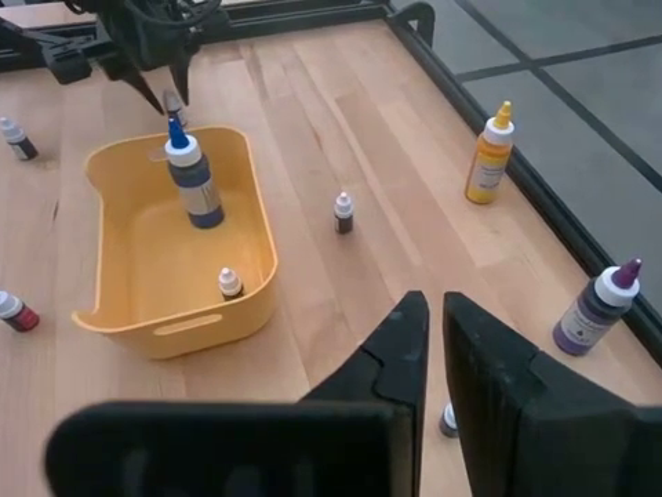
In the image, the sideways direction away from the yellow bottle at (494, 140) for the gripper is left.
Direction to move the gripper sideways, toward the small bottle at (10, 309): left.
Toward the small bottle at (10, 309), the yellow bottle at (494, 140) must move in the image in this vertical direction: down.
